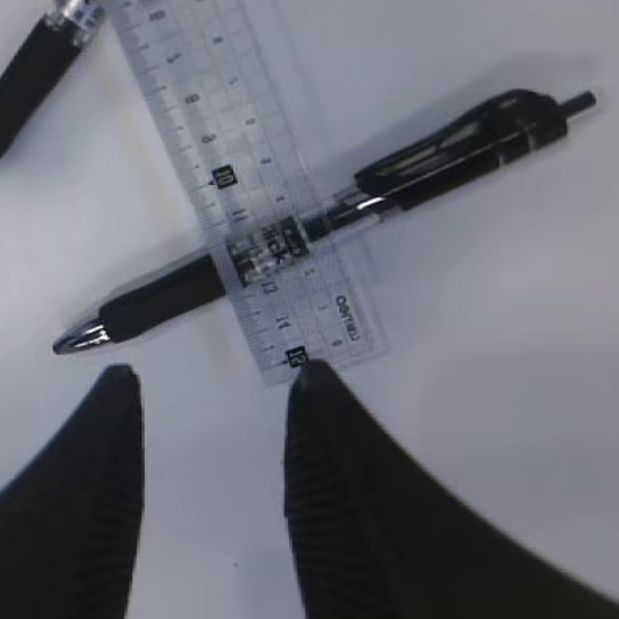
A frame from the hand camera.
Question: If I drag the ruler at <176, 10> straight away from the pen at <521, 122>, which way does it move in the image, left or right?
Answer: left

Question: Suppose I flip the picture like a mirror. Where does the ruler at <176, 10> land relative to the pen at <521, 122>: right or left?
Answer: right

